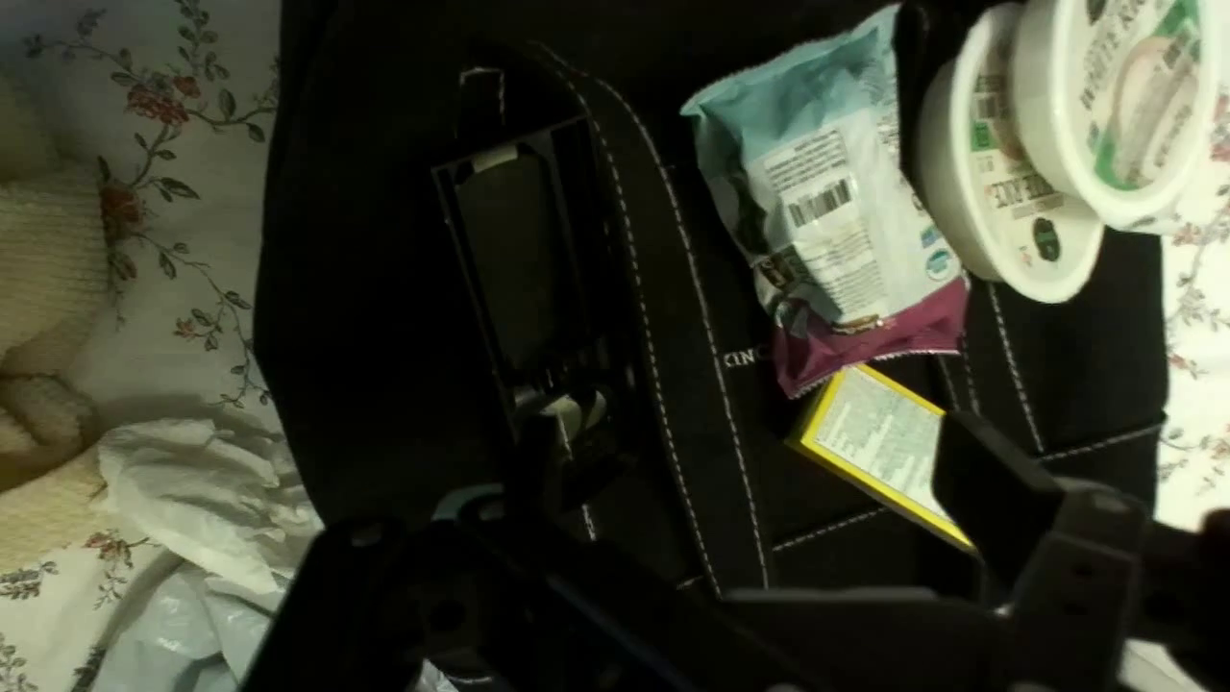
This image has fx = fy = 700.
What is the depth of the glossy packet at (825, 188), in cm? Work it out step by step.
Real size ≈ 13.2 cm
Endpoints: (787, 52), (874, 357)
Apparent size = sqrt((874 - 787)^2 + (357 - 52)^2) = 317 px
Depth = focal length * real size / apparent size = 700 * 13.2 / 317 = 29.1 cm
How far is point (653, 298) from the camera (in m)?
0.260
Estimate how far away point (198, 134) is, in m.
0.311
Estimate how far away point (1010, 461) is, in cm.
13.1
